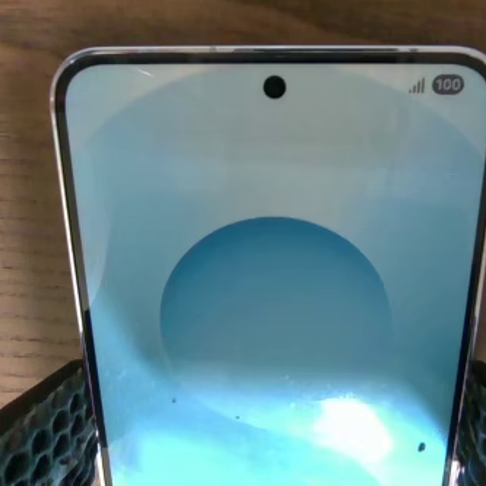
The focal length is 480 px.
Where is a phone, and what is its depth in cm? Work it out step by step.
Pixel: (278, 171)
Edge pixels: (72, 266), (483, 266)
Size in the image = 483 - 72 = 411 px
Physical size ~ 6.8 cm
Depth = focal length * physical size / size in the image = 480 * 6.8 / 411 = 7.9 cm
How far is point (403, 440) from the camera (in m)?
0.088
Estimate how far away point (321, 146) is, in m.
0.072
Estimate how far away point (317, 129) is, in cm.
7.1
